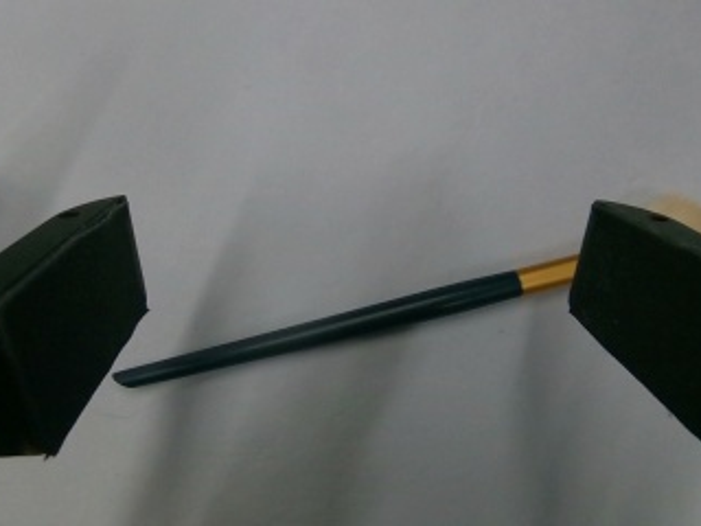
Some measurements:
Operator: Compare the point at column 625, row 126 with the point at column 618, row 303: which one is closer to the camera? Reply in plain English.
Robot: In the depth comparison of the point at column 625, row 126 and the point at column 618, row 303, the closer one is the point at column 618, row 303.
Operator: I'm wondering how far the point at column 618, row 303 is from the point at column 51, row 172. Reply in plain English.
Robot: From the point at column 51, row 172 to the point at column 618, row 303 it is 14.6 centimetres.
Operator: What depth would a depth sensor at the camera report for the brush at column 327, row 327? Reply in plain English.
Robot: The z-distance from the camera to the brush at column 327, row 327 is 12.8 centimetres.
